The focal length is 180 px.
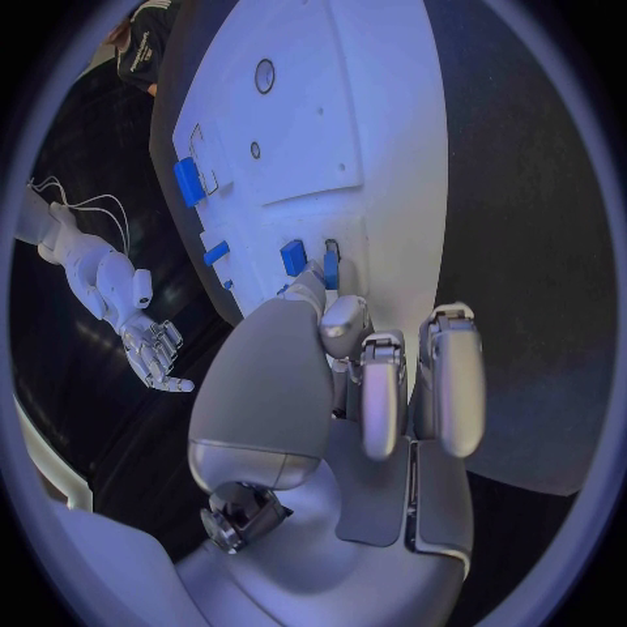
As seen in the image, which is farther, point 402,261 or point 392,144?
point 402,261

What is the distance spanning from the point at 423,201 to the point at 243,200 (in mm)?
182

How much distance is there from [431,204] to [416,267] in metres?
0.04

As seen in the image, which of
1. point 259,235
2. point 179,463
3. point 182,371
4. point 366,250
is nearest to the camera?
point 366,250

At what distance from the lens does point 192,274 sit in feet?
3.14

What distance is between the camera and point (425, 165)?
0.07 m

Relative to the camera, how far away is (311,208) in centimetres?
13.4

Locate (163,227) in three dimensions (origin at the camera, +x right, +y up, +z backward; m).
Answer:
(-0.839, 0.379, -0.719)

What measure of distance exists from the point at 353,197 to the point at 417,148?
5.0 centimetres

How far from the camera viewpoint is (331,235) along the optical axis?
0.426 ft

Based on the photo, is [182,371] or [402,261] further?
[182,371]

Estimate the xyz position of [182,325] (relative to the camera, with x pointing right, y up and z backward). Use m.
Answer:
(-0.882, -0.063, -0.973)

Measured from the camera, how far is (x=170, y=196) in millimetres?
356

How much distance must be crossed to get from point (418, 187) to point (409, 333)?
9.4 cm

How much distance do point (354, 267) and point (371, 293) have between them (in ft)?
0.08

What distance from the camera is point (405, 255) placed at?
109 mm

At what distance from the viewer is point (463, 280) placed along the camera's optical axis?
3.58 inches

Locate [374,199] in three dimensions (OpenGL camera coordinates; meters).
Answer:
(0.037, 0.059, -0.102)

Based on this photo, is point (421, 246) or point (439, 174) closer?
point (439, 174)

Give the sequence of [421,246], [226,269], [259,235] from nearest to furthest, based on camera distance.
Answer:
[421,246]
[259,235]
[226,269]

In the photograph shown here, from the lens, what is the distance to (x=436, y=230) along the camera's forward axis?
0.09 meters

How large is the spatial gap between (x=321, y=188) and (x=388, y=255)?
5.9 centimetres

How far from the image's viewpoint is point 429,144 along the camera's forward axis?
6.6 centimetres
